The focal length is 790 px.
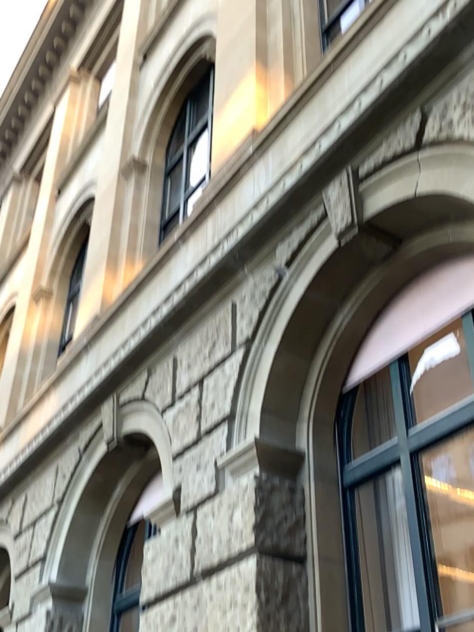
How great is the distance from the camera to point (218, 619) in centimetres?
463

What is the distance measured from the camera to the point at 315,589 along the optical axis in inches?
178

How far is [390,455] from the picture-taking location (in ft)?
15.6

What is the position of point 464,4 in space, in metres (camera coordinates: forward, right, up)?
(4.27, 1.22, 1.67)

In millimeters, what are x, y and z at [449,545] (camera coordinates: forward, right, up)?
(4182, 1136, -1222)

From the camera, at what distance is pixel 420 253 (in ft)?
15.8

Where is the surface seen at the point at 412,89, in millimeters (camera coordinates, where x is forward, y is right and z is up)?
(4728, 1042, 1341)

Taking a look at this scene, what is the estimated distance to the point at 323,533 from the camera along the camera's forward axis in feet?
15.5

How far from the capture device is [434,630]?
4.02 m

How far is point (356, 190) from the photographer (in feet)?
16.4

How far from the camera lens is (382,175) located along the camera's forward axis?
474cm

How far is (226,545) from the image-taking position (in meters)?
4.90
